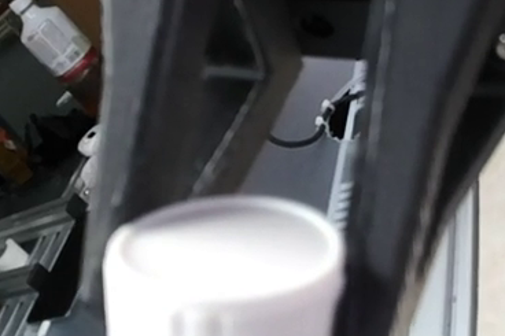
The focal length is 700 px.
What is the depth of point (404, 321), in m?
0.081
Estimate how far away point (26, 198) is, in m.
3.136
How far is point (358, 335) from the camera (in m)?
0.076
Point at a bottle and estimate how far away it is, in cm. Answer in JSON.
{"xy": [222, 284], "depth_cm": 7.1}
